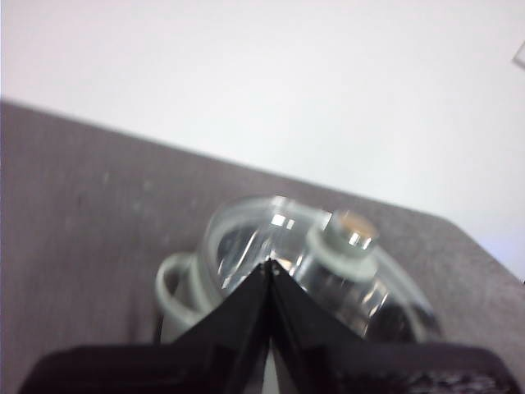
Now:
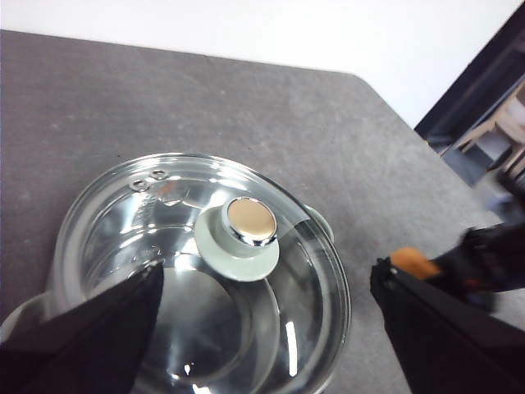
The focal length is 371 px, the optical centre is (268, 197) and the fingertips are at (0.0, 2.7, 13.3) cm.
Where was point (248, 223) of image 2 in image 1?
[355, 226]
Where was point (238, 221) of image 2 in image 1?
[347, 226]
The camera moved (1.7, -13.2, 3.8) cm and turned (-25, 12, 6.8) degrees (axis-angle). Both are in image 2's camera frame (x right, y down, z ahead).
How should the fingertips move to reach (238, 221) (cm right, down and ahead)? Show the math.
In image 1: (347, 226)
Lens distortion: small
Without the rotation = (347, 226) rotated by (25, -12, -6.8) degrees = (263, 54)
Disparity in y = 54 − 221 = -167 px
Pixels from centre = 54 − 197 = -143 px
Depth = (focal length × move down − pixels from centre × move ahead) ÷ disparity = (371 × (-13.2) − (-143) × 3.8) ÷ (-167) = (-4897.2 − (-543.4)) ÷ (-167) = -4353.8 ÷ (-167) = 26.1 cm
Right of the camera = (x − centre x) × depth ÷ focal length = (238 − 268) × 26.1 ÷ 371 = -2.1 cm
Down from the camera = (y − centre y) × depth ÷ focal length = (221 − 197) × 26.1 ÷ 371 = 1.7 cm
Offset = (right, down, depth) − fingertips = (-2.1, 1.7, 26.1) − (0.0, 2.7, 13.3) = (-2.1, -1.0, 12.8) cm
Between the fingers? no
